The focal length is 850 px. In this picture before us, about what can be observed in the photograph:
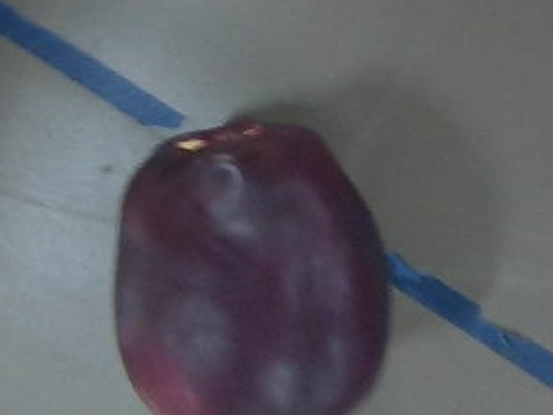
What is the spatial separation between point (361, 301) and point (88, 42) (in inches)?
4.79

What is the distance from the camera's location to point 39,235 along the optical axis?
0.956 feet

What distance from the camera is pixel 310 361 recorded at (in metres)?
0.22

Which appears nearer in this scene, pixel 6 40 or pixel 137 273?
pixel 137 273

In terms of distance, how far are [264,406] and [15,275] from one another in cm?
11.5

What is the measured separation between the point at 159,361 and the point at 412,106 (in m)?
0.10

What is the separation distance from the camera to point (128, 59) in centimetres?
26.8

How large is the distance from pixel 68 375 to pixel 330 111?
5.12 inches

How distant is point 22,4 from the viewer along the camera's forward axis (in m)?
0.27

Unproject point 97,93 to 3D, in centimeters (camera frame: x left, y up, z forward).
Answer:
(5.6, 3.6, 27.4)

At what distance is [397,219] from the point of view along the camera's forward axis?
261mm

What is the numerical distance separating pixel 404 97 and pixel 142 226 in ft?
0.28

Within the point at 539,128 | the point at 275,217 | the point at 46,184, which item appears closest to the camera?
the point at 275,217

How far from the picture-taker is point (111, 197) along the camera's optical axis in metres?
0.28

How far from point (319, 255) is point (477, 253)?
6.6 cm

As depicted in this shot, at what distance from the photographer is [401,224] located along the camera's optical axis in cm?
26.1

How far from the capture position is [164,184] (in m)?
0.22

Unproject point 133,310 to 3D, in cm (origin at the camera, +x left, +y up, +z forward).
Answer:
(3.7, -2.7, 23.1)

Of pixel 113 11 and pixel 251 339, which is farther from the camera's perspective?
pixel 113 11

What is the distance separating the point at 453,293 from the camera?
26.3 centimetres

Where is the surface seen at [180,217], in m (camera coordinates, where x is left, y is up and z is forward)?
(0.024, -0.002, 0.220)

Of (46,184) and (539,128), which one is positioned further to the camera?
(46,184)

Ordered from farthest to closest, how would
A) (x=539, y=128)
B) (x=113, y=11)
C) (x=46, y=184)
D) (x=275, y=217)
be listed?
(x=46, y=184), (x=113, y=11), (x=539, y=128), (x=275, y=217)
